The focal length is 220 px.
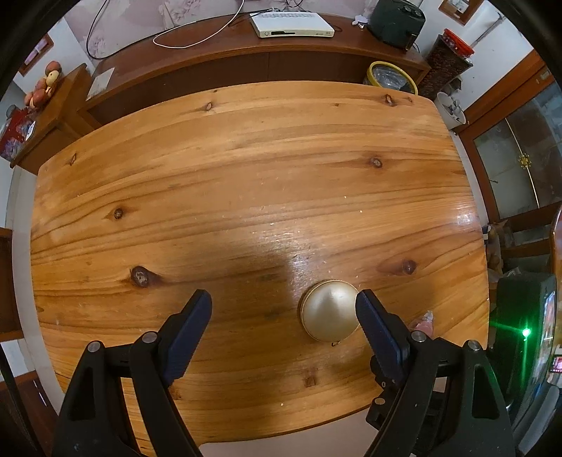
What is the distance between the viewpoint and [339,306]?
0.527 feet

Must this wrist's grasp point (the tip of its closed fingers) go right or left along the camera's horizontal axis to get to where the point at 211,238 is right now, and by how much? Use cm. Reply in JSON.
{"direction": "left", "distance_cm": 5.9}

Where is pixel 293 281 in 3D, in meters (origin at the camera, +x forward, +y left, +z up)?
(0.177, -0.010, -0.038)

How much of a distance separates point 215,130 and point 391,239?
204 millimetres

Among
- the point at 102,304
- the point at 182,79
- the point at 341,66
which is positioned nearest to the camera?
the point at 102,304

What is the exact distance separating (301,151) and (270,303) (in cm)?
14.1

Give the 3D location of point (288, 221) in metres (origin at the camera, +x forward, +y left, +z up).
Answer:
(0.184, -0.006, 0.012)

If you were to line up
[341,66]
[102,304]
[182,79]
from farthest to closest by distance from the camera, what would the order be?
[341,66] → [182,79] → [102,304]

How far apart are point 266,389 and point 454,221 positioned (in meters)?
0.28

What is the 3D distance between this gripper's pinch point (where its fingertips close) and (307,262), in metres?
0.06

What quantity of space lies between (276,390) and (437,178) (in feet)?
0.96

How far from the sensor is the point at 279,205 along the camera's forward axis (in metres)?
0.18

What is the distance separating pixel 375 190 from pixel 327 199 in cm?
5.3

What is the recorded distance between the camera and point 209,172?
0.18 metres

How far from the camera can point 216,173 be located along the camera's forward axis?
184 mm

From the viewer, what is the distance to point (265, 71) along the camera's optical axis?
71.9 centimetres

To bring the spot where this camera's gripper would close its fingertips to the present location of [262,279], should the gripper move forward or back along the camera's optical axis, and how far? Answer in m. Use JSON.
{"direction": "forward", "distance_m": 0.044}

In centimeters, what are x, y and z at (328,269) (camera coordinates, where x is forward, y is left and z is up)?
(18.1, -4.0, -3.0)

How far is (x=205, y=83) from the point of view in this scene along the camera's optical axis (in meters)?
0.70

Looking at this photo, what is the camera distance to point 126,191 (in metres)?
0.17

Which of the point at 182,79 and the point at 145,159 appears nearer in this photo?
the point at 145,159

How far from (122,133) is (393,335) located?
30.1 cm

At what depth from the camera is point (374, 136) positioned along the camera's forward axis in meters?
0.21

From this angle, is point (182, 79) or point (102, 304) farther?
point (182, 79)

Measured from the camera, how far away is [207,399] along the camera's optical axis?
15.1 centimetres

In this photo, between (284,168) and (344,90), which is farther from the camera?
(344,90)

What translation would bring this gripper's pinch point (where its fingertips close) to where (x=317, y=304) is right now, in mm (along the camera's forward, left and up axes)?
(29, -27, -19)
